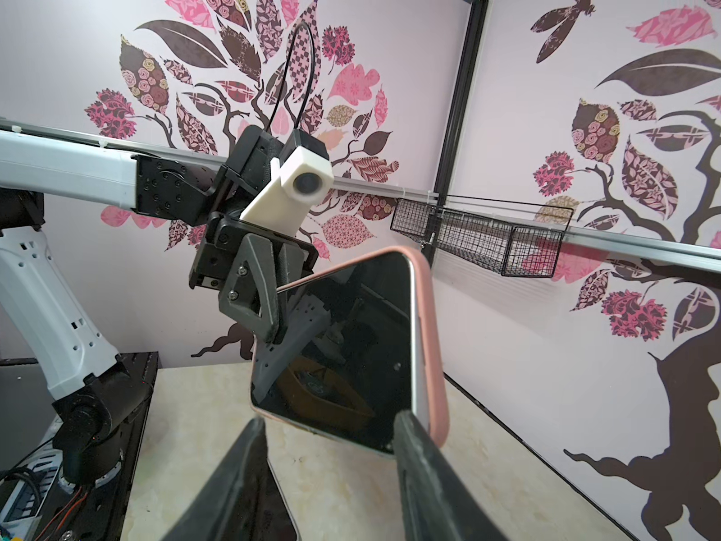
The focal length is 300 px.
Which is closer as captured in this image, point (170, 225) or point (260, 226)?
point (260, 226)

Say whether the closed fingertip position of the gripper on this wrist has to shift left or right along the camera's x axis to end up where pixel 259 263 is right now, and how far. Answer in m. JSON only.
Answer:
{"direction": "left", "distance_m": 0.066}

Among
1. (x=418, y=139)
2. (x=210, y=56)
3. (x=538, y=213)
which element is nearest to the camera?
(x=210, y=56)

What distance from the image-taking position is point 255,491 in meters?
0.081

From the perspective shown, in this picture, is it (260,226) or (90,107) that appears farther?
(90,107)

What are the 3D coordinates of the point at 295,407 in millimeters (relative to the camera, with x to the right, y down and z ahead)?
(-35, 66, 157)

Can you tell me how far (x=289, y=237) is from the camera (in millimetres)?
270

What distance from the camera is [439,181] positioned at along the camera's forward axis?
2.998 ft

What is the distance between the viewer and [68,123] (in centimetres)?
51.1

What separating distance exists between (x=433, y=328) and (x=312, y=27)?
79.1cm

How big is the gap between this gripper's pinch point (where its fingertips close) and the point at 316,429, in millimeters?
51

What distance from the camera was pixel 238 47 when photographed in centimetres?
61.1

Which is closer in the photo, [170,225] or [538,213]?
[170,225]

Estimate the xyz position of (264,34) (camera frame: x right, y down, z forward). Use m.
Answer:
(-0.212, -0.482, 0.628)

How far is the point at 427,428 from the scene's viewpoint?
0.316ft

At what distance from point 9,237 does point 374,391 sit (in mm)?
461

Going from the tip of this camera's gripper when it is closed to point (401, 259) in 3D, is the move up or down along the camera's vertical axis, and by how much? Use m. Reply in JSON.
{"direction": "up", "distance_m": 0.052}

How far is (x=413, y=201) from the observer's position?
2.905ft

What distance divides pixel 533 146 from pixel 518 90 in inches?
5.59

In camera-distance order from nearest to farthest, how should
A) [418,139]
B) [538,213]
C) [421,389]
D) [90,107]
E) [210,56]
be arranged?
[421,389], [90,107], [210,56], [538,213], [418,139]

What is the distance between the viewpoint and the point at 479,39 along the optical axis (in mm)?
836

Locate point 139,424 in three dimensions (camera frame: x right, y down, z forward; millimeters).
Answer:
(-381, 246, 491)

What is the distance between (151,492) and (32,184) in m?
0.390

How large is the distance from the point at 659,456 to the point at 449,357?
42.8 centimetres

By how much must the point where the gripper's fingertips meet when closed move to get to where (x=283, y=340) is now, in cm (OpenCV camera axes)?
(-3.9, -0.8, 8.6)

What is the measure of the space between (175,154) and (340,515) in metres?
0.662

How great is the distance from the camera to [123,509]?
371 millimetres
